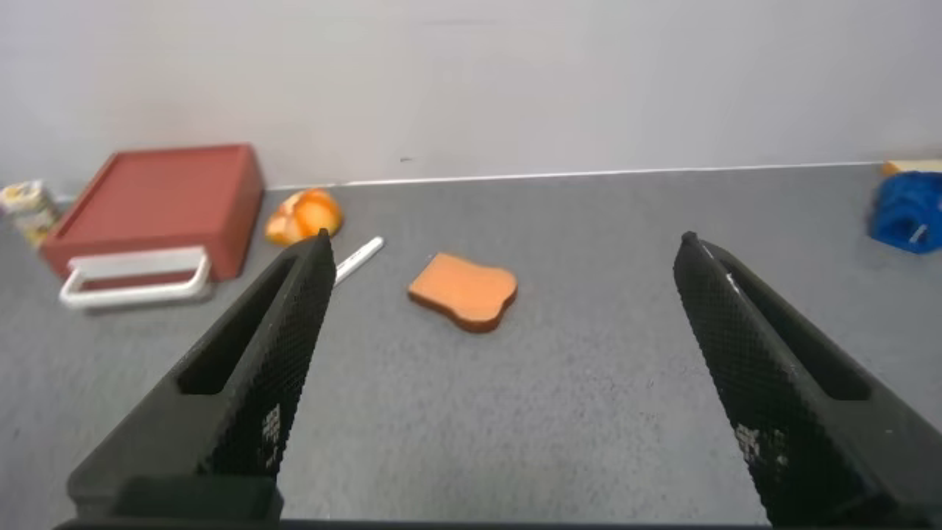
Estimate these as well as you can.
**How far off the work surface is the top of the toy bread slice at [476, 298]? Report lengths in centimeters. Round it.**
About 2 cm.

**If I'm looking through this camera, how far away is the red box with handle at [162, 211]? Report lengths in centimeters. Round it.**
About 59 cm.

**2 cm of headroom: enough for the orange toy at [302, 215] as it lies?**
No.

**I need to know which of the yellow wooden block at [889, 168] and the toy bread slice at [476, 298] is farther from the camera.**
The yellow wooden block.

